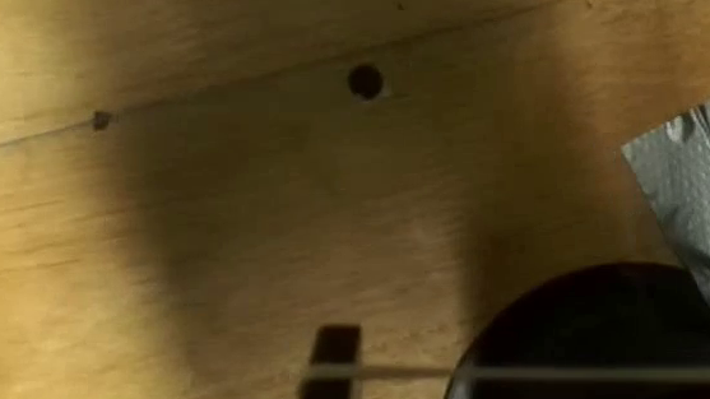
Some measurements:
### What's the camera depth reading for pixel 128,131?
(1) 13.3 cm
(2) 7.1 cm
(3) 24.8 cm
3

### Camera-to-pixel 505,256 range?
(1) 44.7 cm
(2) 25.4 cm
2

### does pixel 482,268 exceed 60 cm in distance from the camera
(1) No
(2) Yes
1

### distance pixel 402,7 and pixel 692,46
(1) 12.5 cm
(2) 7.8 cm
2

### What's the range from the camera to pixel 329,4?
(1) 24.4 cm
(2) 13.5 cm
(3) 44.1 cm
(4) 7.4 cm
1

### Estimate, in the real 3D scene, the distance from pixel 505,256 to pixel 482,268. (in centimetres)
0.7 cm

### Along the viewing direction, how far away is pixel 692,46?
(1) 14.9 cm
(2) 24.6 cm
2

